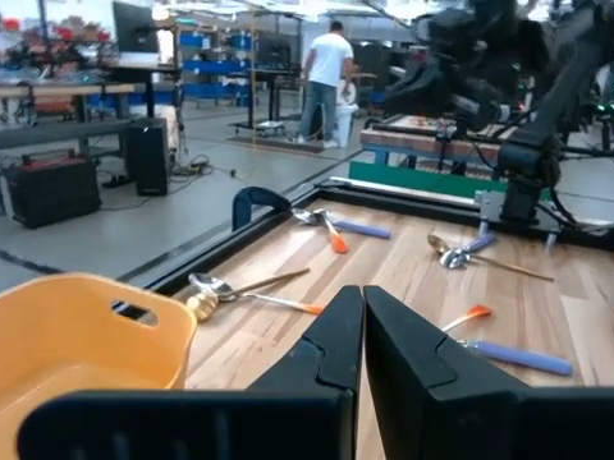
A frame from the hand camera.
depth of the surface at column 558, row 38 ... 23 inches
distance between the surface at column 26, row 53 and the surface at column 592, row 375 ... 165 inches
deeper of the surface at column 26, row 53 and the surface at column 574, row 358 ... the surface at column 26, row 53
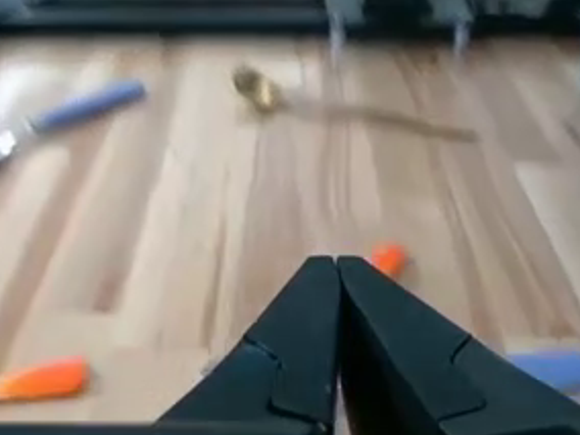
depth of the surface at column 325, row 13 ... 23 inches
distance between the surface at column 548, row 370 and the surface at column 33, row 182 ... 12 inches
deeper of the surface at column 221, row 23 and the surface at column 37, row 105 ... the surface at column 221, row 23
